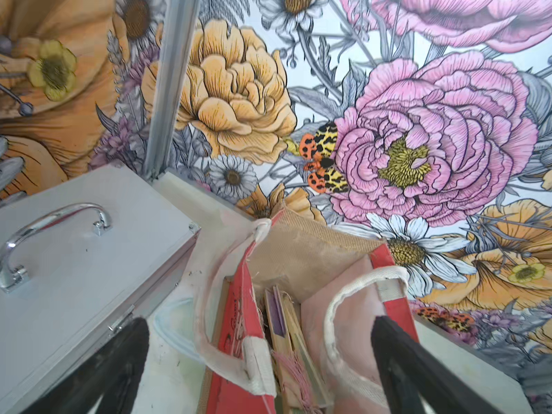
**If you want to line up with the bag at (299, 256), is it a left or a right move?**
Right.

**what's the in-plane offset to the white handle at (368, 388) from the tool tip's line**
0.115 m to the right, 0.200 m down.

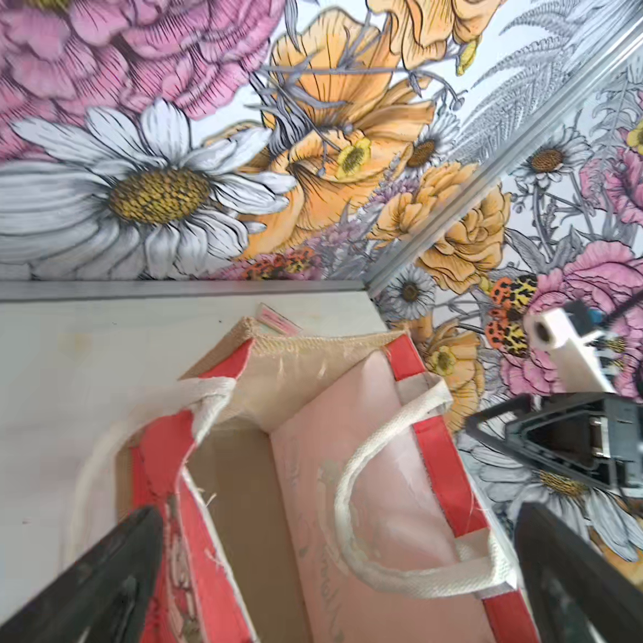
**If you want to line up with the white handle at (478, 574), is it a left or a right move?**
Right.

